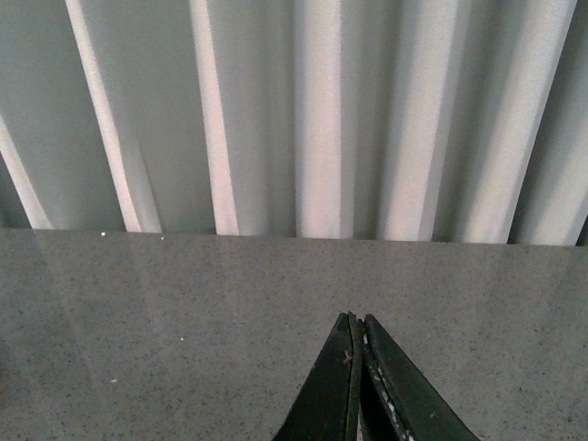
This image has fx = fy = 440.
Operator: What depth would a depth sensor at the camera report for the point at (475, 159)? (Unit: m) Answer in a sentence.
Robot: The point at (475, 159) appears at a camera distance of 0.537 metres.
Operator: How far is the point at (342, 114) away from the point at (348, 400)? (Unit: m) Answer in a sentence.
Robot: The point at (342, 114) and the point at (348, 400) are 0.446 metres apart.
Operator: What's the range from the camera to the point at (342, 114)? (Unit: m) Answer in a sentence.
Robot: The range from the camera to the point at (342, 114) is 0.490 metres.
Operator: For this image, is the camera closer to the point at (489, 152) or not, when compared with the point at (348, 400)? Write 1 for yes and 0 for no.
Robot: 0
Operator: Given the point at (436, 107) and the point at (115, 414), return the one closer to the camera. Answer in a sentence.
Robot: Comparing the point at (436, 107) with the point at (115, 414), the nearer to the camera is the point at (115, 414).
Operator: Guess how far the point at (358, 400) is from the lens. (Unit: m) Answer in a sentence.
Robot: Relative to the camera, the point at (358, 400) sits at a depth of 0.078 metres.
